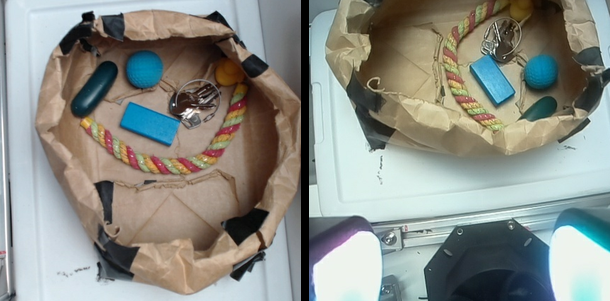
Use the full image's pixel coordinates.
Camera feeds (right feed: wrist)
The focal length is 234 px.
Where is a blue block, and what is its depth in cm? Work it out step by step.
Pixel: (492, 80)
Opposite edges: (481, 87), (502, 73)
Size in the image = sqrt((502 - 481)^2 + (87 - 73)^2) = 25 px
True size ≈ 3.2 cm
Depth = focal length * true size / size in the image = 234 * 3.2 / 25 = 30.0 cm
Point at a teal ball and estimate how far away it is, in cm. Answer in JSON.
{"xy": [540, 71], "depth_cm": 27.5}
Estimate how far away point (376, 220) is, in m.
0.297
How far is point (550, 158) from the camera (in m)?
0.301
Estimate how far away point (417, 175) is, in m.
0.302
